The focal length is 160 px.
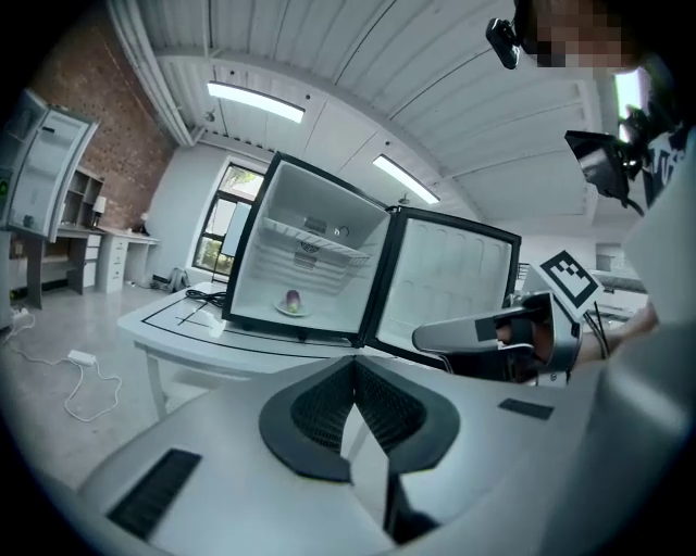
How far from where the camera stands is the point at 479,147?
1332 millimetres

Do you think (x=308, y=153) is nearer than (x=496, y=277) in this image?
No

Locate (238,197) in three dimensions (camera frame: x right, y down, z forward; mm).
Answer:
(-2196, -1575, 2682)

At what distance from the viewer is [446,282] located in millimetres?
447

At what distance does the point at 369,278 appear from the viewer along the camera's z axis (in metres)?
0.547

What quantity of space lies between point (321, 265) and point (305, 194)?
280mm

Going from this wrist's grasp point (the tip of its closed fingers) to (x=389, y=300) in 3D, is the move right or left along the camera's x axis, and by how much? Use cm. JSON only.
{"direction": "right", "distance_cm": 10.5}

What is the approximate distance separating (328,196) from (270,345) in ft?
1.544

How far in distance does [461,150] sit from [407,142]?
2.331 feet

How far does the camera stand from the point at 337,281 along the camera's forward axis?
70.2 cm

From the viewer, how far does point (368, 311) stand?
0.521m

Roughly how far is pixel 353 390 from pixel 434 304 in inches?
16.84

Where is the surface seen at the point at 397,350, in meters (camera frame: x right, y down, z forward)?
(0.133, 0.207, 0.430)

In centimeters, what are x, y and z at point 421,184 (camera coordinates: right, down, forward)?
(101.4, -132.9, 205.6)

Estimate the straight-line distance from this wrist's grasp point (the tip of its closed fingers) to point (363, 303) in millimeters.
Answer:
431

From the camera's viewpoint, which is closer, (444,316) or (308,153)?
(444,316)

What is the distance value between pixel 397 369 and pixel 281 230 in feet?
1.727

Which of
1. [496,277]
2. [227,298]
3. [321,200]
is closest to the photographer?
[227,298]

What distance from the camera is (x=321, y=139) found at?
2.065 m

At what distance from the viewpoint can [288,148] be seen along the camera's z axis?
2.394 metres

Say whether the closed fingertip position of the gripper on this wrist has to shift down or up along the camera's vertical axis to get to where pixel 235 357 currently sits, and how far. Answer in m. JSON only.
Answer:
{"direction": "down", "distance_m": 0.114}

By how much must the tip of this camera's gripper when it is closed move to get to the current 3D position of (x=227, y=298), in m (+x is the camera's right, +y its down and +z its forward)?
(-0.309, -0.001, 0.238)

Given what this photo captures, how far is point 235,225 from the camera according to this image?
2435 mm

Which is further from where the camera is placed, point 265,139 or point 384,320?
point 265,139

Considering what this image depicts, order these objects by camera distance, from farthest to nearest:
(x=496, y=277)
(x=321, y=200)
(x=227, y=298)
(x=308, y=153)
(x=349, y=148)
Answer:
(x=308, y=153) > (x=349, y=148) > (x=321, y=200) > (x=496, y=277) > (x=227, y=298)

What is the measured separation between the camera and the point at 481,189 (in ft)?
6.569

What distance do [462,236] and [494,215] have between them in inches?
130.01
